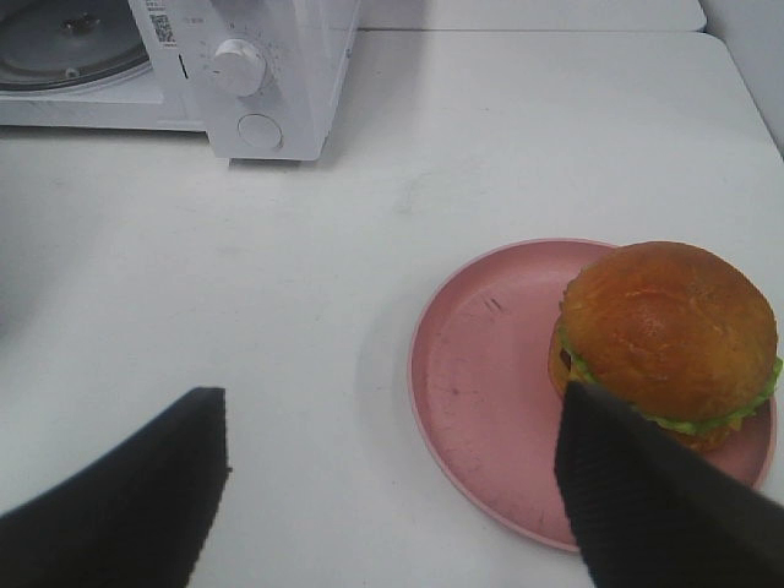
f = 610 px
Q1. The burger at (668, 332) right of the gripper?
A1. Yep.

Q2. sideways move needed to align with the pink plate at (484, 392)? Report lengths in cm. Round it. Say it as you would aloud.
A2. Six centimetres right.

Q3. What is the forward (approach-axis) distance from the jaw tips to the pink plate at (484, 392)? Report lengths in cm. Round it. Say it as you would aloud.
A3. Twenty-three centimetres.

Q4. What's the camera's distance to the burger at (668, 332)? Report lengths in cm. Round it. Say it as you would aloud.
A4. Thirty centimetres.

